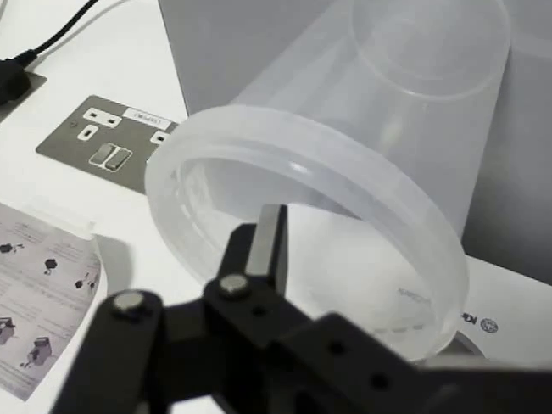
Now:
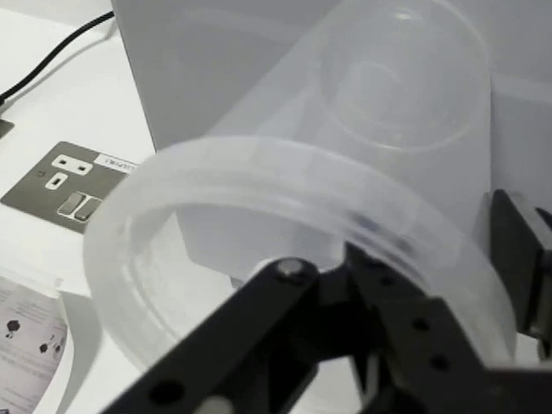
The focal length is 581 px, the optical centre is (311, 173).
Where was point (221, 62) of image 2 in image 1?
[249, 17]
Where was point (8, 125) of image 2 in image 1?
[41, 79]
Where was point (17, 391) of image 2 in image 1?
[55, 321]
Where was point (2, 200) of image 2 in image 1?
[37, 149]
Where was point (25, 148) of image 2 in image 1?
[58, 100]
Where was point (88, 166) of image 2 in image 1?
[117, 119]
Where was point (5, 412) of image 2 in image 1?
[45, 340]
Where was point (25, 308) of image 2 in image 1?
[61, 248]
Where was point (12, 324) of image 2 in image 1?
[49, 262]
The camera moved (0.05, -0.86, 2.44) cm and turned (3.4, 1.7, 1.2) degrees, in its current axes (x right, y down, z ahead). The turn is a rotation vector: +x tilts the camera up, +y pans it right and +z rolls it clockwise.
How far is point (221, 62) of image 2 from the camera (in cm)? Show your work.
In image 1: (249, 17)
Lens distortion: small
Without the rotation = (249, 17) rotated by (-3.4, -1.7, -1.2) degrees = (230, 54)
Shift in x = 230 - 221 = 9 px, too small to triangulate
Estimated depth ≈ 27.5 cm
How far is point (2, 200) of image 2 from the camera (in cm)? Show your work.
In image 1: (37, 149)
Lens distortion: small
Without the rotation = (37, 149) rotated by (-3.4, -1.7, -1.2) degrees = (16, 189)
Shift in x = 16 - 2 = 14 px
Pixels from centre = 16 - 311 = -295 px
Depth = (focal length * move right - pixels from centre * move ahead) / shift = (581 * 0.05 - (-295) * 2.44) / 14 = (29.05 - (-719.8)) / 14 = 748.85 / 14 = 53.5 cm
